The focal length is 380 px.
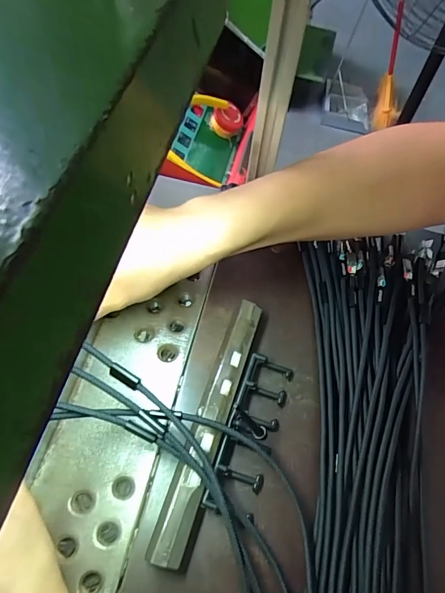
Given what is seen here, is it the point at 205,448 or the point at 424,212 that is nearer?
the point at 205,448

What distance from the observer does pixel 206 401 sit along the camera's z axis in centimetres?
24.6

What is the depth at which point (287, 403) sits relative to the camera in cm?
26.6

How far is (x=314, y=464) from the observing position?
0.244m

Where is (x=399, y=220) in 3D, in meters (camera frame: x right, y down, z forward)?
(0.134, -0.057, 0.284)

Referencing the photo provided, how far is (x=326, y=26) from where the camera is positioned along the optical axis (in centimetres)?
213.7

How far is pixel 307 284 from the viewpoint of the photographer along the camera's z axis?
1.048ft

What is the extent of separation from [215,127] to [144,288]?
0.320m

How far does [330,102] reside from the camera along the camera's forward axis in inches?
79.60

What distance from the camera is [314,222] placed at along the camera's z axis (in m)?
0.271

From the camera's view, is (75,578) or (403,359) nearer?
(75,578)

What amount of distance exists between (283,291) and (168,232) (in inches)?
4.39

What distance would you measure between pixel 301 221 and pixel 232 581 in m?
0.234

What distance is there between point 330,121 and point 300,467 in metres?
2.010

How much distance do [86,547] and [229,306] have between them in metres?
0.188

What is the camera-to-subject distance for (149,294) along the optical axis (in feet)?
0.848

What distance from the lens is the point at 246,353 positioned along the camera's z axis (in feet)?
0.873

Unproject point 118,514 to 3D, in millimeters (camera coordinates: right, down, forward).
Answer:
(-64, 135, 225)

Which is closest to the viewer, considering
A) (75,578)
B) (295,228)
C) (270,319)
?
(75,578)

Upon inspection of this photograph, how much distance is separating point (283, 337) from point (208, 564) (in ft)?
0.532

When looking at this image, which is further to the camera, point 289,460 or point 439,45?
point 439,45

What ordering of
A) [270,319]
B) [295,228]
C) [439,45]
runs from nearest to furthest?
[295,228] → [270,319] → [439,45]

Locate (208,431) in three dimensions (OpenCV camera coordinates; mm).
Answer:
(-9, 87, 234)
